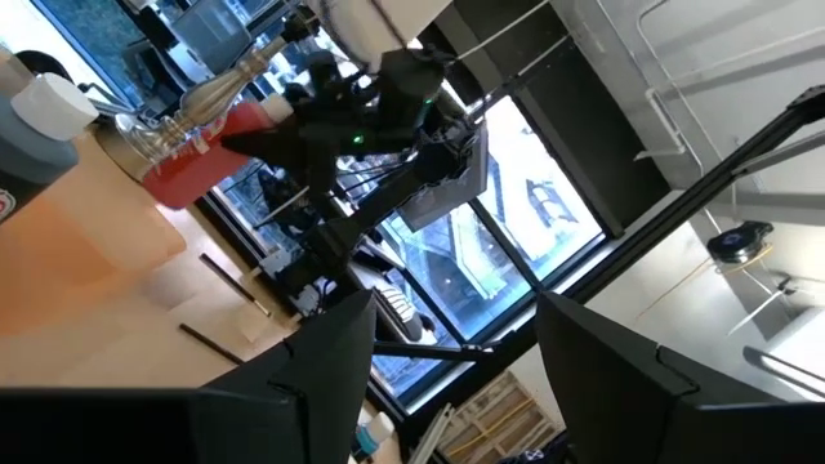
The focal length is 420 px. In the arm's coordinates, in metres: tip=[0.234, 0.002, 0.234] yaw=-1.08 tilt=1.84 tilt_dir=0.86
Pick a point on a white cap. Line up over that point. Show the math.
White cap: pixel (53, 105)
Going straight down, the gripper lands: below the picture
Gap right in the picture: about -0.190 m
Gap up in the picture: about 0.084 m
Picture right, in the arm's axes = (cos(yaw), sin(yaw)) = (cos(-1.08), sin(-1.08)) = (0.471, -0.882)
Picture up, in the arm's axes = (-sin(yaw), cos(yaw)) = (0.882, 0.471)
Move = gap right * picture right + gap up * picture up = -0.190 * (0.471, -0.882) + 0.084 * (0.882, 0.471) = (-0.015, 0.207) m
Target = tip + move = (0.234, 0.002) + (-0.015, 0.207) = (0.219, 0.209) m
Length of the move = sqrt((-0.015)^2 + 0.207^2) = 0.208 m
Already lined up (within 0.02 m)? 0.208 >= 0.02, so no
